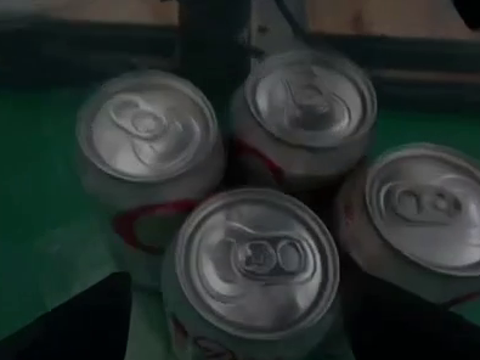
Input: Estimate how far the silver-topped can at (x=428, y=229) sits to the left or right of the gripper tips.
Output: Right by 7.2 cm
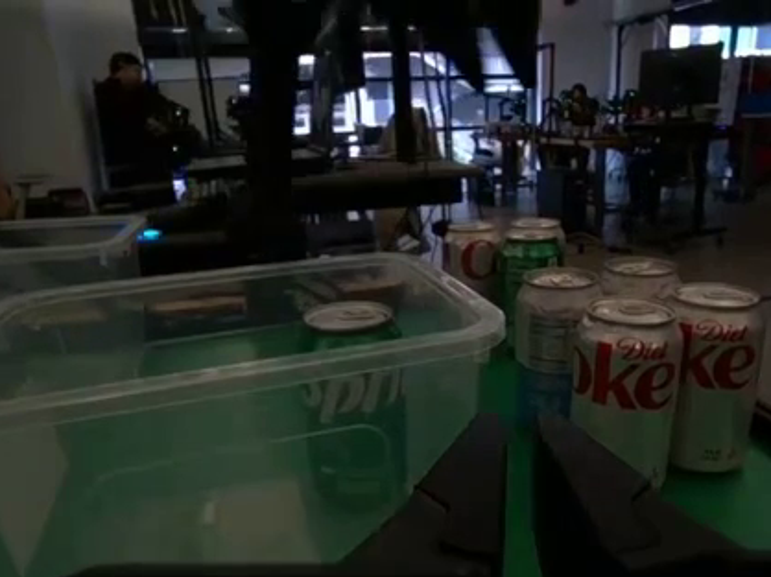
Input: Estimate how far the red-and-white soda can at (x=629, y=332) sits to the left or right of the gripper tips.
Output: Right by 9.5 cm
